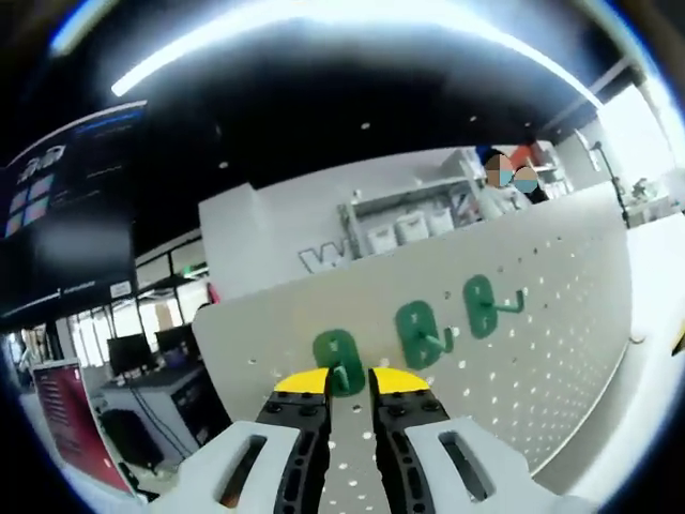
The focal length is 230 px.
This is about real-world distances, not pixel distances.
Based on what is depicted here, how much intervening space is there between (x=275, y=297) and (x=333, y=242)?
2491 mm

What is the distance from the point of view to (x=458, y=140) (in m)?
2.688

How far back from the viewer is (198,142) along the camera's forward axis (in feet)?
5.308

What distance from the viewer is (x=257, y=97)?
144.8 centimetres

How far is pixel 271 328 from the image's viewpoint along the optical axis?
0.407 ft

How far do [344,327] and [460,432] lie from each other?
0.089m

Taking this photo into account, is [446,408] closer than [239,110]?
Yes

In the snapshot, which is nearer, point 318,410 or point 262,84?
point 318,410

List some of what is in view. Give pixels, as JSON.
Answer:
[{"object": "white pegboard mounting plate", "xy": [535, 353]}]

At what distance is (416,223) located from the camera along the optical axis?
211.5 cm

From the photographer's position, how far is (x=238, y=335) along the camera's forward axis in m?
0.122

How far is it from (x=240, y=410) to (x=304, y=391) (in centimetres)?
7.9

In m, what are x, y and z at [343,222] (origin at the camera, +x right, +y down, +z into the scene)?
(-0.051, -0.463, 2.624)

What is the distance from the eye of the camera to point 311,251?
2581mm

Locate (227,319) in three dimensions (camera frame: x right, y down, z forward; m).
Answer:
(-0.073, 0.035, 0.123)

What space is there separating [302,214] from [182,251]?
2117mm

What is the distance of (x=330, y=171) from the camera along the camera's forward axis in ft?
8.860
